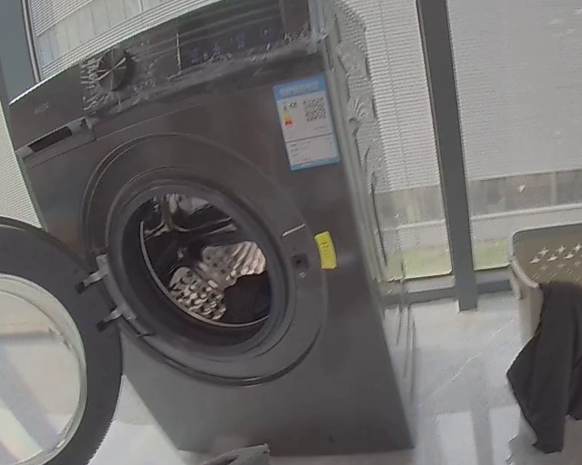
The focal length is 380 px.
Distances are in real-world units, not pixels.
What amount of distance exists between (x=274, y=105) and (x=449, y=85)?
22.52 inches

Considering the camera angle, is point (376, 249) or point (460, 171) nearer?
point (376, 249)

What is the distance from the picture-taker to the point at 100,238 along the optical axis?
69.1 centimetres

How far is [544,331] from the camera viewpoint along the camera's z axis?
489 millimetres

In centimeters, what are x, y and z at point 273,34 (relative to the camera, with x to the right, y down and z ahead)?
(-3.3, -23.7, 45.1)

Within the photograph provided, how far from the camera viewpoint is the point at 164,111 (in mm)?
542

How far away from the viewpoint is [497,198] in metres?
1.03

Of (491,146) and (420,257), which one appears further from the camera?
(420,257)

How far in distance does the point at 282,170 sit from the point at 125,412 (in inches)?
39.85

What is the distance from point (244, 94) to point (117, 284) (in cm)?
43.2

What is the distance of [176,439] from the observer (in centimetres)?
88.0

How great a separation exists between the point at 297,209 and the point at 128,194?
0.29 m

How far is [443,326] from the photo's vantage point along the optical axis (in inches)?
40.72

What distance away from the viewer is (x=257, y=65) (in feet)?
1.56

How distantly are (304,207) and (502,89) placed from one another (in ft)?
2.42

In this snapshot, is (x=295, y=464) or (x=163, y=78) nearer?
(x=163, y=78)

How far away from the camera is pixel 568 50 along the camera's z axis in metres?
0.78

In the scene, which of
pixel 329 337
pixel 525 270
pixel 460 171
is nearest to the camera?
pixel 329 337

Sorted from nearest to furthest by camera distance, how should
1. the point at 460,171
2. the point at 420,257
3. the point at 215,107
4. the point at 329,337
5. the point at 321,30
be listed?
the point at 321,30 < the point at 215,107 < the point at 329,337 < the point at 460,171 < the point at 420,257

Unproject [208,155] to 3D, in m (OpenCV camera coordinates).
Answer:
(-0.118, -0.105, 0.554)

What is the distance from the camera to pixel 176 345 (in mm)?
738

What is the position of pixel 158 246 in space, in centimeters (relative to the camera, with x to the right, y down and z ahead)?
(-30.9, 3.0, 91.7)

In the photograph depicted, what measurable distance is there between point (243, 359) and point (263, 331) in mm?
85
